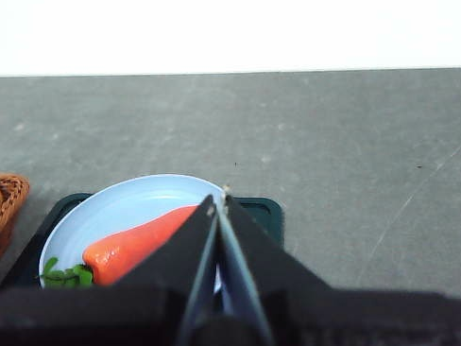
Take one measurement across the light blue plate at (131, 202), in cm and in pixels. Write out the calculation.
True size ≈ 17.1 cm
Edges: (44, 247), (197, 178)
Size in the image = sqrt((197 - 44)^2 + (247 - 178)^2) = 168 px
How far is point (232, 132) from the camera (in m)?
0.620
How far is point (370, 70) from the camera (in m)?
0.751
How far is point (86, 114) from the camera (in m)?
0.707
